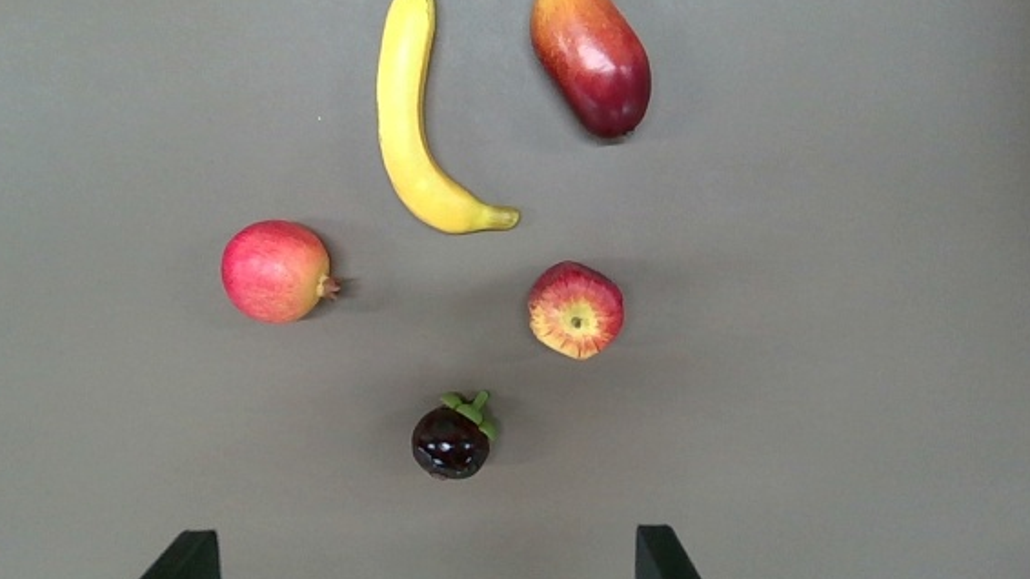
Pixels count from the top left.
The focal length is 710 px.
### Estimate the apple's real width, not how big it looks in the image. Use cm. Number only.
7.0

### Depth to the banana, please. Use cm. Number only.
51.7

### Tell me how far into the scene the fruits sits, measured from the camera. Use cm. Number only.
54.1

